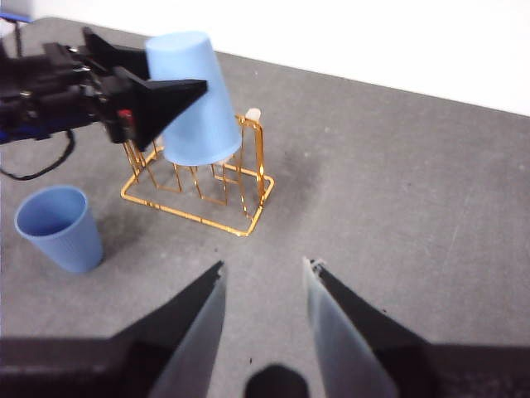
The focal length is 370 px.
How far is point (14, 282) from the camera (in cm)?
50.1
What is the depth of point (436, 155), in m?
0.681
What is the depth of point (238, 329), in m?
0.471
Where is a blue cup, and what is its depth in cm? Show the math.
Position in the image: (54, 219)
Edges: (29, 195), (102, 253)
Span in the image = √((102 − 29)² + (253 − 195)²) = 93 px
Actual span ≈ 11.5 cm
Depth = focal length × actual span / span in the image = 370 × 11.5 / 93 = 45.8 cm
